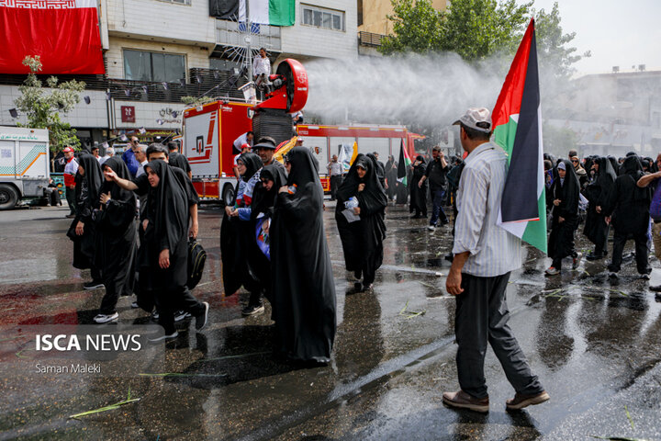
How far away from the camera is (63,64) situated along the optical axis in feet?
84.1

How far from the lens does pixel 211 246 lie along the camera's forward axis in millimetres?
9711

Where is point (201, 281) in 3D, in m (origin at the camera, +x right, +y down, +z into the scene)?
(-1.82, 0.86, 6.90)

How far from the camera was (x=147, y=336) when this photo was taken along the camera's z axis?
4.60m

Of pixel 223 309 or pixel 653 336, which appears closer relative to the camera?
pixel 653 336

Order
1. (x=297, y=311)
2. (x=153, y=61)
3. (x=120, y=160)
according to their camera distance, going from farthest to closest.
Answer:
(x=153, y=61) → (x=120, y=160) → (x=297, y=311)

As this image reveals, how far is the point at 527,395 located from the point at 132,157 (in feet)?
30.4

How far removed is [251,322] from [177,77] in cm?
2730

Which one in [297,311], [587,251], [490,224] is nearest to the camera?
[490,224]

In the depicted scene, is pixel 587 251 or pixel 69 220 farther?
pixel 69 220

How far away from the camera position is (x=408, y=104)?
24.1 metres

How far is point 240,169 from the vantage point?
531cm

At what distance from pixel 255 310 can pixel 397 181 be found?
15.7 m

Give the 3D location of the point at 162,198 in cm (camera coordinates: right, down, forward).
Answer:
(-147, -19, 429)

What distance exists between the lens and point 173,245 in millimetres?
4285

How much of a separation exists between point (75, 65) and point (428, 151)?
20.9 meters

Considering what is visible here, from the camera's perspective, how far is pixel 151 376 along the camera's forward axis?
373 centimetres

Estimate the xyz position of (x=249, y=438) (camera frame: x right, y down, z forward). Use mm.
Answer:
(-471, 1263, 2836)

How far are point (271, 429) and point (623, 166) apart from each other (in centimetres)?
644

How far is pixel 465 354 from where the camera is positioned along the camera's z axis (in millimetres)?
3102

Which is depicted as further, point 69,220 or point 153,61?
point 153,61

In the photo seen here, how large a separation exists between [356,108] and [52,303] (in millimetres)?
18832

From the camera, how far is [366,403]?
325 cm
